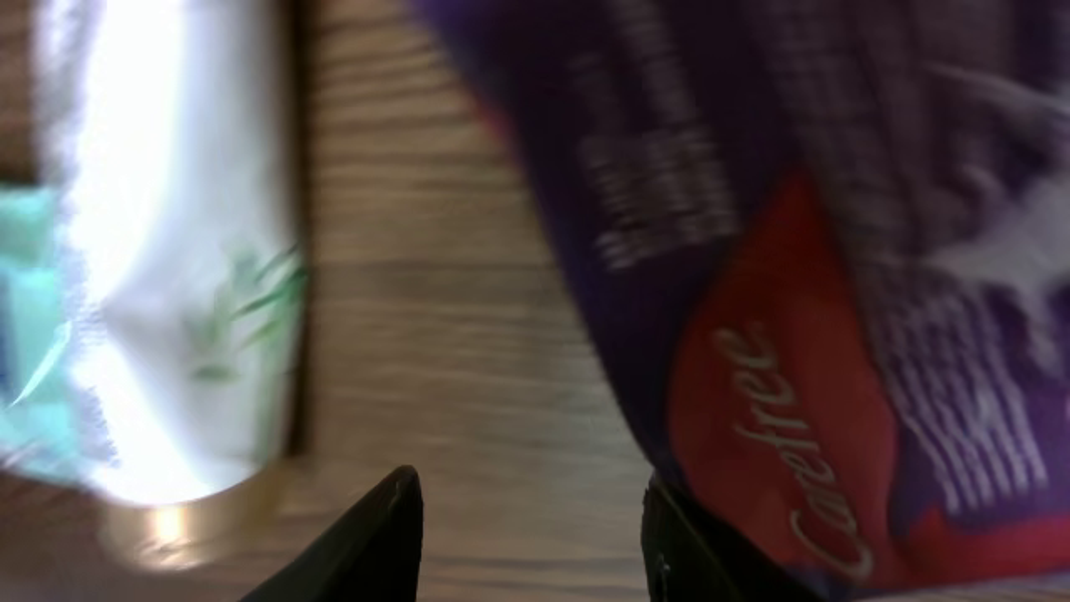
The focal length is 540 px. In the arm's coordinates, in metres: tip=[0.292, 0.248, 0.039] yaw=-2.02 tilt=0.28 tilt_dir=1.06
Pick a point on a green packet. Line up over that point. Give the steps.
Green packet: at (39, 442)
Spot straight below the gripper: (583, 361)
Offset right in the image ≈ -0.169 m
Offset up in the image ≈ -0.043 m
Image right, in the arm's axes = (cos(yaw), sin(yaw)) = (cos(-2.02), sin(-2.02)) = (-0.434, -0.901)
Image up, in the arm's axes = (-sin(yaw), cos(yaw)) = (0.901, -0.434)
Move = offset right · image right + offset up · image up = -0.169 · (-0.434, -0.901) + (-0.043) · (0.901, -0.434) = (0.035, 0.171) m
New position = tip + move = (0.292, 0.248) + (0.035, 0.171) = (0.327, 0.419) m
Distance to move = √(0.035² + 0.171²) = 0.175 m
Lined up already (within 0.02 m)? 0.175 ≥ 0.02, so no
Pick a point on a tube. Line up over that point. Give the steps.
Tube: at (164, 69)
Spot straight below the gripper: (583, 361)
Offset right in the image ≈ -0.074 m
Offset up in the image ≈ 0.069 m
Image right, in the arm's axes = (cos(yaw), sin(yaw)) = (cos(-2.02), sin(-2.02)) = (-0.434, -0.901)
Image up, in the arm's axes = (-sin(yaw), cos(yaw)) = (0.901, -0.434)
Move = offset right · image right + offset up · image up = -0.074 · (-0.434, -0.901) + 0.069 · (0.901, -0.434) = (0.094, 0.037) m
New position = tip + move = (0.292, 0.248) + (0.094, 0.037) = (0.386, 0.285) m
Distance to move = √(0.094² + 0.037²) = 0.101 m
Lined up already (within 0.02 m)? 0.101 ≥ 0.02, so no
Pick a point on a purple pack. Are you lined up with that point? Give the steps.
Purple pack: at (793, 156)
Spot straight below the gripper: (583, 361)
Offset right in the image ≈ 0.039 m
Offset up in the image ≈ 0.054 m
Image right, in the arm's axes = (cos(yaw), sin(yaw)) = (cos(-2.02), sin(-2.02)) = (-0.434, -0.901)
Image up, in the arm's axes = (-sin(yaw), cos(yaw)) = (0.901, -0.434)
Move = offset right · image right + offset up · image up = 0.039 · (-0.434, -0.901) + 0.054 · (0.901, -0.434) = (0.032, -0.059) m
New position = tip + move = (0.292, 0.248) + (0.032, -0.059) = (0.324, 0.189) m
Distance to move = √(0.032² + (-0.059)²) = 0.067 m
Lined up (within 0.02 m)? 0.067 ≥ 0.02, so no
